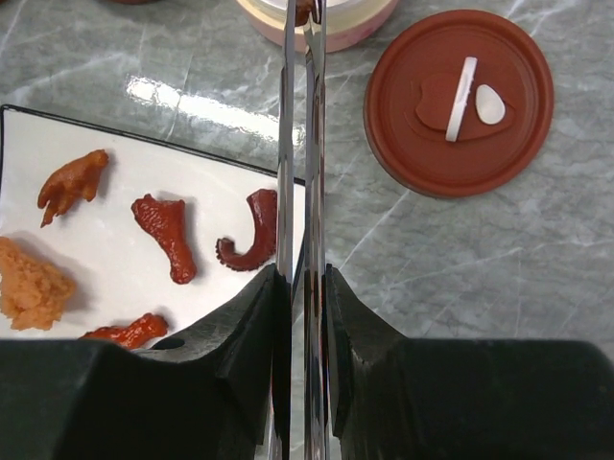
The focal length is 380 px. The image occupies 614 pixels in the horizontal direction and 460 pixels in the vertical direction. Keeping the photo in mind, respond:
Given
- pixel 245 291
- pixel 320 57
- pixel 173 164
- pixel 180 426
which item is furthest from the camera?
pixel 173 164

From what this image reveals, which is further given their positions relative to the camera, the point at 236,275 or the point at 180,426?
the point at 236,275

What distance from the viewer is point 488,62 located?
0.754ft

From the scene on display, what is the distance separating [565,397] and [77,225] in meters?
0.299

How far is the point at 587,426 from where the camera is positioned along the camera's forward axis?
0.096 ft

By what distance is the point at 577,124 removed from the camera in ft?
0.805

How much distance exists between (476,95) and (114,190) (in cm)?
24.4

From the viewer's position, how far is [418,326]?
265mm

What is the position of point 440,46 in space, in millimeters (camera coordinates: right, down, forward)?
(78, -112, 231)

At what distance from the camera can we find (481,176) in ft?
0.779

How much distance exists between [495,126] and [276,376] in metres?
0.200

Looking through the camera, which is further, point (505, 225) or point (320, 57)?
point (505, 225)

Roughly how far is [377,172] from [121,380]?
237 mm

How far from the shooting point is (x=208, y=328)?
86 millimetres

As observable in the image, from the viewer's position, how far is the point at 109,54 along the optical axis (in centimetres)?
26.0

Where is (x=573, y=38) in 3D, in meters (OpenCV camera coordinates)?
(0.167, -0.122, 0.241)

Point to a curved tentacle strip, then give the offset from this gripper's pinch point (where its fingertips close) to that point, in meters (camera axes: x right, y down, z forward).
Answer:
(265, 230), offset (-0.025, -0.017, 0.085)

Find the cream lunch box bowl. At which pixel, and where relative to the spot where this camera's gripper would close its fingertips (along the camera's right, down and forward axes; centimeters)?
(336,14), offset (1.7, -13.1, 4.8)

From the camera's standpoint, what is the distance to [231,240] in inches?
10.02
